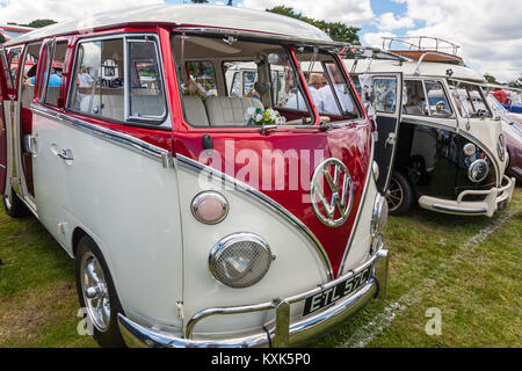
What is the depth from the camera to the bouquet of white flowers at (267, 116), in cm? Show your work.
Edge pixels: (244, 116), (284, 117)
Physical size parallel to the image plane ≈ 24.8 cm
Apparent size = √((284 - 244)² + (117 - 116)²) = 40 px
Focal length ≈ 370 px
Distance = focal length × physical size / apparent size = 370 × 24.8 / 40 = 229.4 cm
